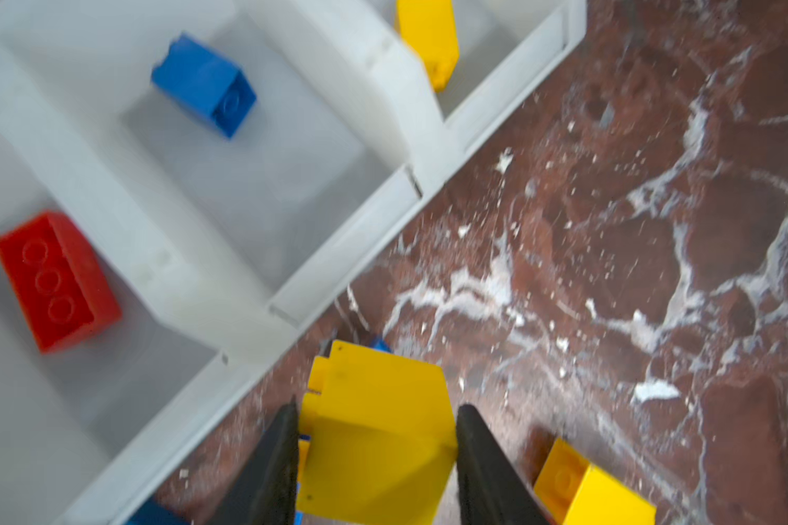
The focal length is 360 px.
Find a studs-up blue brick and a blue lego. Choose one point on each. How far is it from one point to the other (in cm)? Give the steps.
Studs-up blue brick: at (199, 78), depth: about 19.2 cm
Blue lego: at (160, 518), depth: about 18.9 cm
Offset in the image plane: about 22.2 cm
Depth offset = 19.2 - 18.9 = 0.3 cm
Total distance = sqrt(offset in the image plane^2 + depth offset^2) = sqrt(22.2^2 + 0.3^2) = 22.2 cm
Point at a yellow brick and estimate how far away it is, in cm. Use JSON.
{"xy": [425, 18], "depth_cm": 20.2}
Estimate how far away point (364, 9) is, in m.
0.152
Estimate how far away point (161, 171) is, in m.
0.213
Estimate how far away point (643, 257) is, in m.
0.225
